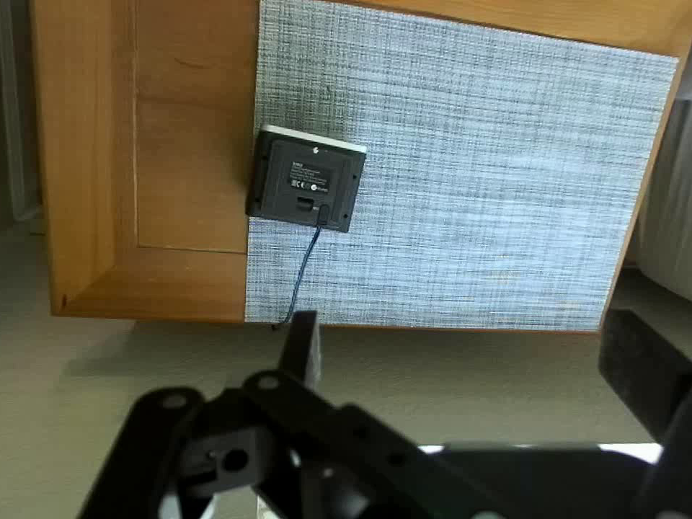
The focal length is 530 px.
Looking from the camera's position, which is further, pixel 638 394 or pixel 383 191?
pixel 383 191

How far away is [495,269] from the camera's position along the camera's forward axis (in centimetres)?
61.8

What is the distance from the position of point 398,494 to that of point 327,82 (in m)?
0.486

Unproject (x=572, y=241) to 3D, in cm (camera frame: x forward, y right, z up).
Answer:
(62.2, 27.0, 2.1)

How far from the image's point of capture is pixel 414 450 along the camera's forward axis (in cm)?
8.7

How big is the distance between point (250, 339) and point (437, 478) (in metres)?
0.619

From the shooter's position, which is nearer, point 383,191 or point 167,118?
point 167,118

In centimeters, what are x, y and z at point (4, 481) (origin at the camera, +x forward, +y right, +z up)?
(49.1, -31.1, -20.2)

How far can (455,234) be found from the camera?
1.948ft

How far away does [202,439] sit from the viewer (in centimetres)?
10.7

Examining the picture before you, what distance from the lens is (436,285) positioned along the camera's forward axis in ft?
2.012

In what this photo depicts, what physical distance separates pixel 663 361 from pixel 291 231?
0.460 m

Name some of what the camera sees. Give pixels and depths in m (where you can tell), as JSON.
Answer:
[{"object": "grey woven mat", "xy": [475, 180], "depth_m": 0.575}, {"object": "thin dark cord", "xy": [302, 270]}, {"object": "alarm clock", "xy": [308, 180], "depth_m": 0.484}]

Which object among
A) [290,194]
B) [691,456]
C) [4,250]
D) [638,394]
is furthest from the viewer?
[4,250]

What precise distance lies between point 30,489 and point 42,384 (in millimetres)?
124

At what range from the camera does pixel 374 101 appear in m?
0.528

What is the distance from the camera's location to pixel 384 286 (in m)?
0.602

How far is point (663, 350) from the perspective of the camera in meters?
0.128
